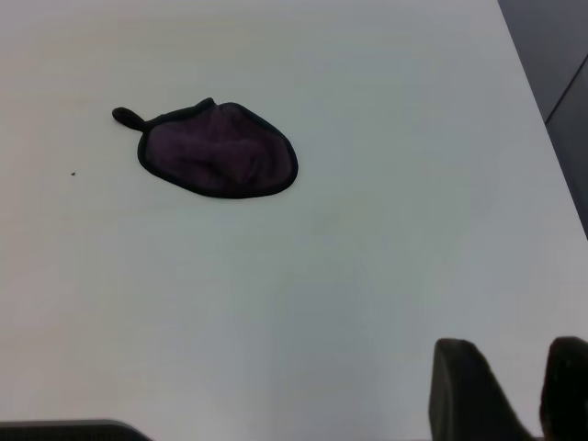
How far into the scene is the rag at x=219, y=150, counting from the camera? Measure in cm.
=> About 56.8 centimeters.
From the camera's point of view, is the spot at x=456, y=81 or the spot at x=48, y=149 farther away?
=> The spot at x=456, y=81.
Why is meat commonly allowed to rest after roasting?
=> Resting allows the juices to redistribute, so that less liquid is lost when the meat is carved.
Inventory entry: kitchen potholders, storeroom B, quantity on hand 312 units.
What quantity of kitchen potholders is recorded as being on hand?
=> The recorded quantity on hand is 312 units.
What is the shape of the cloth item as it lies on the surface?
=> It has an irregular, roughly oval outline with a pointed corner.
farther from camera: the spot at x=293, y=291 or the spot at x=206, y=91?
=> The spot at x=206, y=91.
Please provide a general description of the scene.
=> A dark purplish cloth item with black edging lies on a pale, mostly bare tabletop. Dark gripper fingers are visible at the lower right, and another dark object enters the frame at the lower left.
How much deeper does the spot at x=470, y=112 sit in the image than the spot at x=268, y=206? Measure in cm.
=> About 8.6 centimeters.
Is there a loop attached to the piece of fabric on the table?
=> Yes, a small loop extends from one corner of the fabric.
